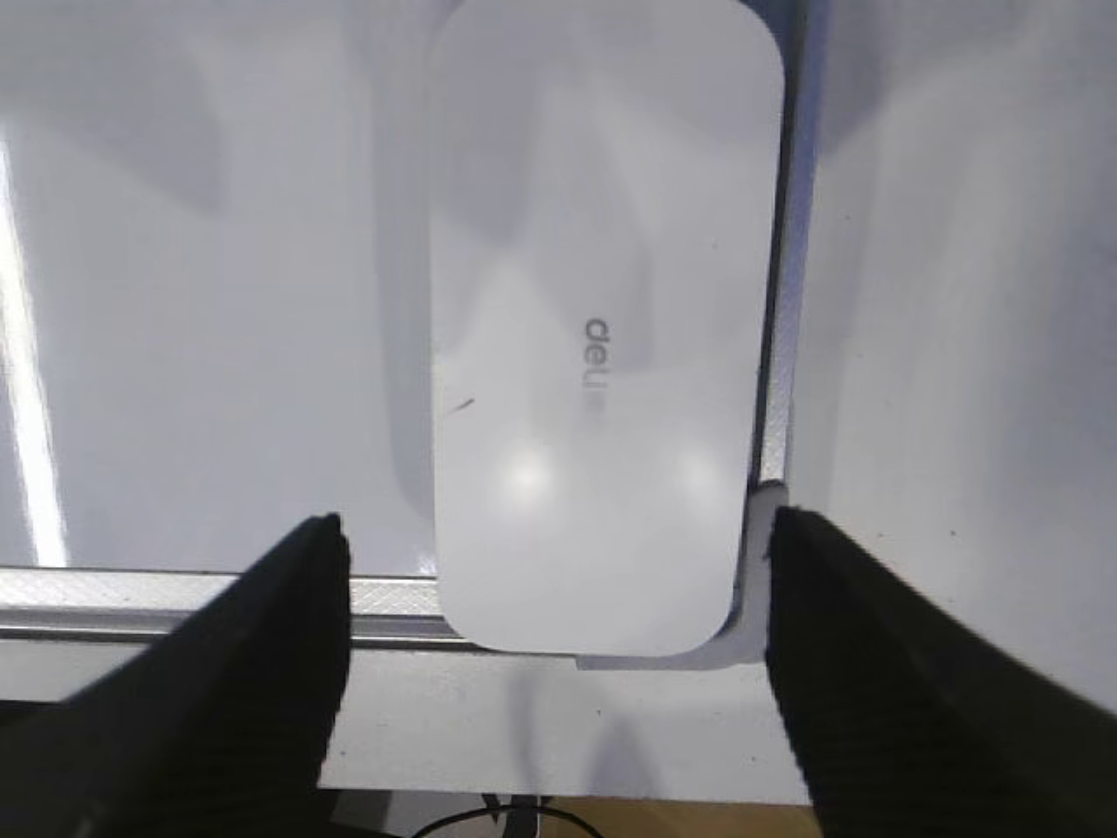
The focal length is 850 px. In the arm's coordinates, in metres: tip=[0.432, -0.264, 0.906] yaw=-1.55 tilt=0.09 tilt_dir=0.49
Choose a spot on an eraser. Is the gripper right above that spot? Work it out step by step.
Eraser: pixel (601, 323)
Going straight down, the gripper lands at: (559, 437)
Error right in the picture ≈ 0.007 m
Error up in the picture ≈ 0.023 m
Picture right, in the arm's axes = (cos(yaw), sin(yaw)) = (cos(-1.55), sin(-1.55)) = (0.021, -1.000)
Picture up, in the arm's axes = (-sin(yaw), cos(yaw)) = (1.000, 0.021)
Move = error right · picture right + error up · picture up = 0.007 · (0.021, -1.000) + 0.023 · (1.000, 0.021) = (0.023, -0.007) m
Target = tip + move = (0.432, -0.264) + (0.023, -0.007) = (0.455, -0.271) m
Distance to move = √(0.023² + (-0.007)²) = 0.024 m
Lined up (within 0.02 m)? 0.024 ≥ 0.02, so no
